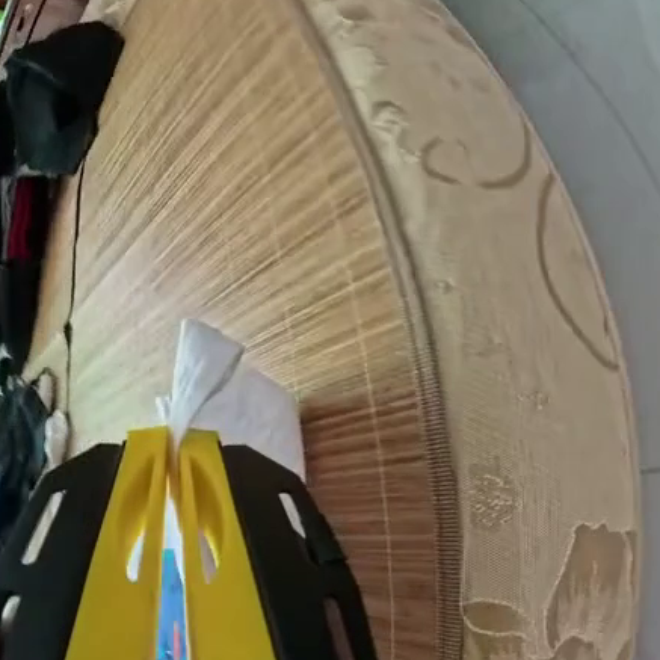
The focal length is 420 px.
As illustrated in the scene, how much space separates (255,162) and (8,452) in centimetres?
93.4

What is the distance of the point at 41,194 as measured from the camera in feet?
3.97

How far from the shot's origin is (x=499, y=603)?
21.7cm

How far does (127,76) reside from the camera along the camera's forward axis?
0.91 metres

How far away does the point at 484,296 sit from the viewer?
279mm

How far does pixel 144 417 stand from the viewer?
523 mm

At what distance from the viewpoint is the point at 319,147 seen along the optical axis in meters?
0.39

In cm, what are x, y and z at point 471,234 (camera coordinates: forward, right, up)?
(29.4, 9.8, 6.7)

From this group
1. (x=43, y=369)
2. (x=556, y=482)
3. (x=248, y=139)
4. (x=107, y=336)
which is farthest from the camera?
(x=43, y=369)

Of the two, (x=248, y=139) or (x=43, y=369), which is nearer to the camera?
(x=248, y=139)

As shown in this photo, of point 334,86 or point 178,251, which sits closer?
point 334,86

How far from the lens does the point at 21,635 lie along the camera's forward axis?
1.61 inches

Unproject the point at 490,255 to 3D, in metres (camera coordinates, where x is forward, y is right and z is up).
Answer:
(0.285, 0.107, 0.052)

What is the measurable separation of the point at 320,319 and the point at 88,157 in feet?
3.27

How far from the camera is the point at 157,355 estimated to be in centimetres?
53.0

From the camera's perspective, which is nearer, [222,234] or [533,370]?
[533,370]

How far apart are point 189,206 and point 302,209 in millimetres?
228

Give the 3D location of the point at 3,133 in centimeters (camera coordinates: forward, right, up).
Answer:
(107.4, -97.5, 74.2)

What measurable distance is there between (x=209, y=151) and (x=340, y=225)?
285 millimetres

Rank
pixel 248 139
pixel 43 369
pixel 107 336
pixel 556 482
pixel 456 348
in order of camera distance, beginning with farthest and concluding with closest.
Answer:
pixel 43 369
pixel 107 336
pixel 248 139
pixel 456 348
pixel 556 482

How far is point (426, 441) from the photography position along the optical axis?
0.881ft

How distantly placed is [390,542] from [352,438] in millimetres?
78

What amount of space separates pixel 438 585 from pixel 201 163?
536 millimetres
